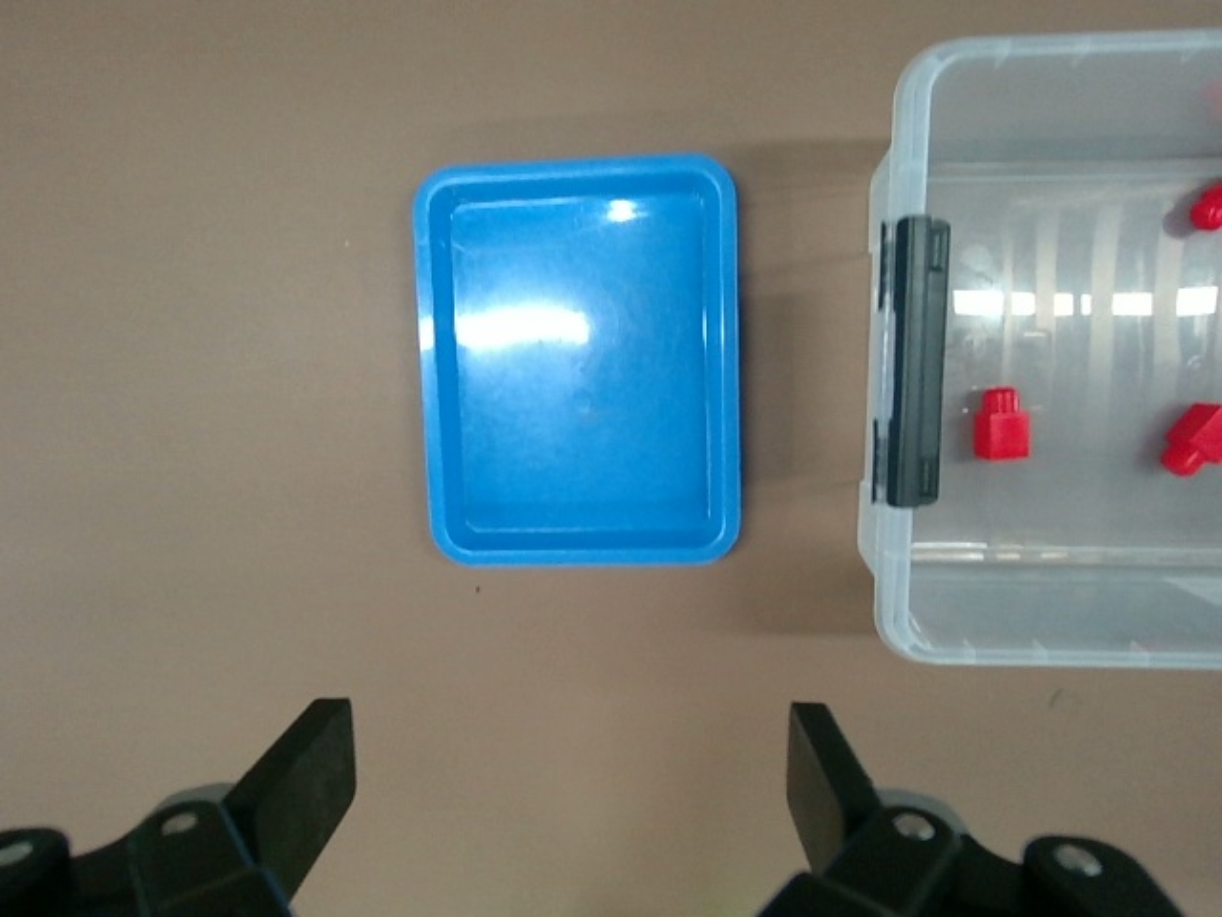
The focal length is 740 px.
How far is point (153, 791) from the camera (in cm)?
71.6
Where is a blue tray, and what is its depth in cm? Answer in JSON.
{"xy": [579, 281], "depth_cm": 62.9}
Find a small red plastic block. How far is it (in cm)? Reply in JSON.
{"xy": [1003, 425], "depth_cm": 58.1}
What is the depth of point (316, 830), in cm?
13.4
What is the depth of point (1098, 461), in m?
0.618
